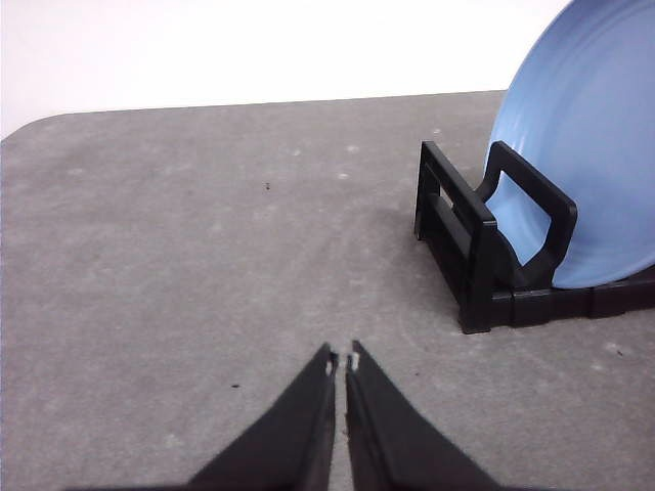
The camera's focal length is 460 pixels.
Q1. How far off is point (492, 284) from whoever took this picture in centimetres?
A1. 27.0

Q2. Tell me the distance between point (316, 292) and the blue plate at pixel (583, 133). Report lengths in centimetres.
A2. 21.3

Q3. How far from the camera would you say point (189, 423) is in centimetres?
A3. 24.0

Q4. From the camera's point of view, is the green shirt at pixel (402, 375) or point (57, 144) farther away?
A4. No green shirt visible.

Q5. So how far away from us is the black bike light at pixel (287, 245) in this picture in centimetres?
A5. Not found.

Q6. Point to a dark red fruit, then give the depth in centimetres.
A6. No dark red fruit in view.

